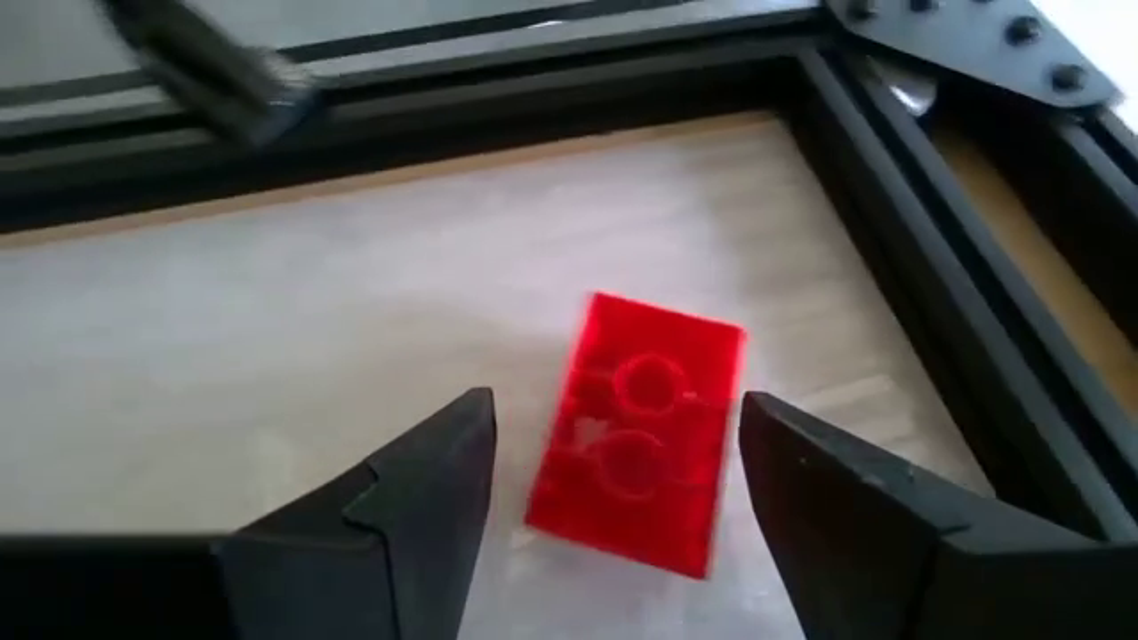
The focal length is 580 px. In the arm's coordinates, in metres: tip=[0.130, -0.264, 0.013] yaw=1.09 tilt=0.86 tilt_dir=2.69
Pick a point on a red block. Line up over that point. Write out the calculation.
Red block: at (635, 432)
Where the gripper would land: (619, 427)
Error right in the image ≈ 0.003 m
Error up in the image ≈ -0.002 m
Image right, in the arm's axes = (cos(yaw), sin(yaw)) = (cos(1.09), sin(1.09)) = (0.462, 0.887)
Image up, in the arm's axes = (-sin(yaw), cos(yaw)) = (-0.887, 0.462)
Move = error right · image right + error up · image up = 0.003 · (0.462, 0.887) + (-0.002) · (-0.887, 0.462) = (0.003, 0.002) m
Goal = tip + move = (0.130, -0.264) + (0.003, 0.002) = (0.133, -0.262) m
Distance to move = √(0.003² + 0.002²) = 0.004 m
Lined up before the move (within 0.02 m)? 0.004 < 0.02, so yes
